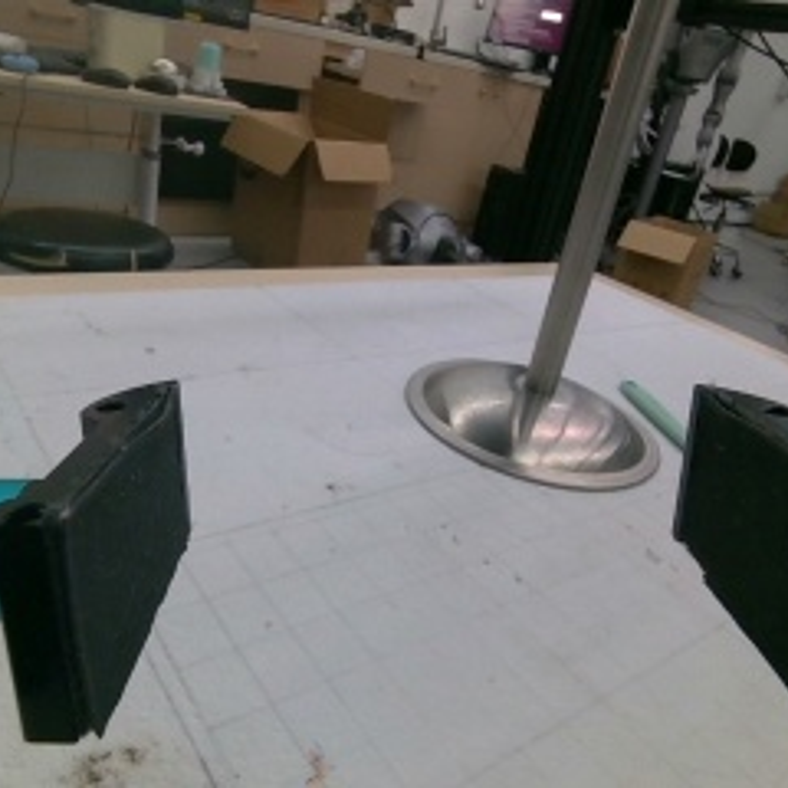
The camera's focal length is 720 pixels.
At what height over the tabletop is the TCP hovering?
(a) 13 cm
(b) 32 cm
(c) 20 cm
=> a
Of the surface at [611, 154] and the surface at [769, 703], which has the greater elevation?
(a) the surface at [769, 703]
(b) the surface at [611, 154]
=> b
